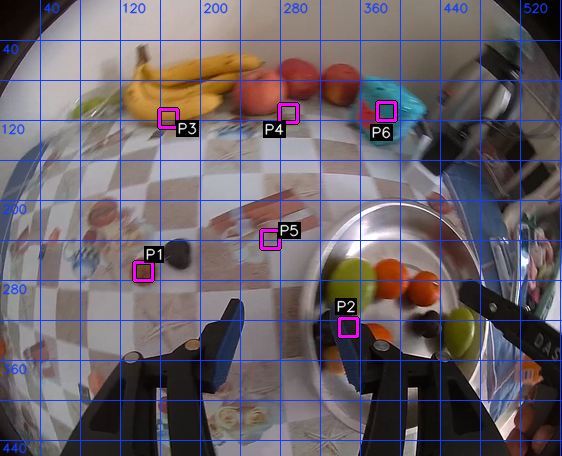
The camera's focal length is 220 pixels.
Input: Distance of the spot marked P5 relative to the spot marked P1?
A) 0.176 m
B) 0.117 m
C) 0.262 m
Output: B)
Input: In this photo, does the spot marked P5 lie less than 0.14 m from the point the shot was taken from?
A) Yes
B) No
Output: B)
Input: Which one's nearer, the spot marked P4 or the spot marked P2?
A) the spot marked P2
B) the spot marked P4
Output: A)
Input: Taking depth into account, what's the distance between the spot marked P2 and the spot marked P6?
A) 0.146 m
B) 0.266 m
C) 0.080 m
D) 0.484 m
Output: B)
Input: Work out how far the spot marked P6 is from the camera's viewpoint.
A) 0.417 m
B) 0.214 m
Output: B)
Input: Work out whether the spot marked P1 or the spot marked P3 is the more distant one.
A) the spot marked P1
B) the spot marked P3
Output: B)
